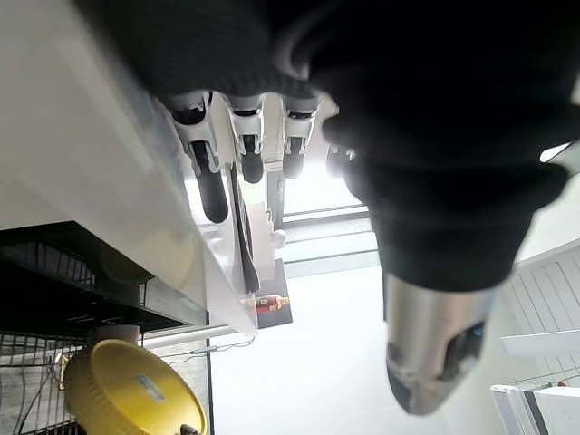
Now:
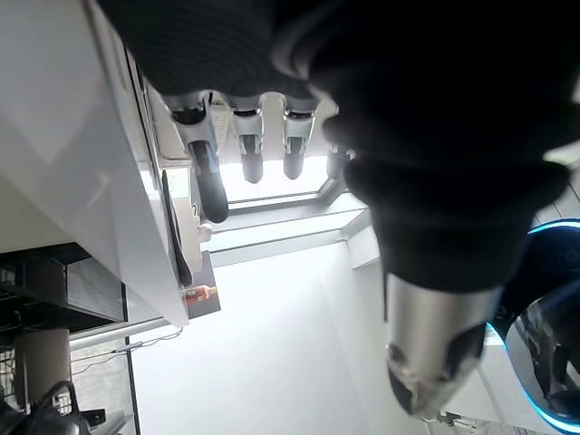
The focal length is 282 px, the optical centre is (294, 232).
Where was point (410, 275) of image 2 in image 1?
on the gripper
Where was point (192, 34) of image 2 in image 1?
on the gripper
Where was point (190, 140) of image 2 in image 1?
on the gripper
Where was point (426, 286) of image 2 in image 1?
on the gripper
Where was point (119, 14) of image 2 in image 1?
on the gripper
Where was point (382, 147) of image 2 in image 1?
on the gripper
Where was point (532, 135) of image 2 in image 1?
on the gripper
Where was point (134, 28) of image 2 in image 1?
on the gripper
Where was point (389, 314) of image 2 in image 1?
on the gripper
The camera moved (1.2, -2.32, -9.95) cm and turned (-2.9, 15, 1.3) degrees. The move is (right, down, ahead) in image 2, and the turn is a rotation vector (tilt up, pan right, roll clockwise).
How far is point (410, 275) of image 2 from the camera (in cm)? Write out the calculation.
Match in image 1: it moves with the camera, so can't triangulate
Estimated depth ≈ 6.5 cm
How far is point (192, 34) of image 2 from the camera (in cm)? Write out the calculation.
Match in image 1: it moves with the camera, so can't triangulate
Estimated depth ≈ 6.1 cm
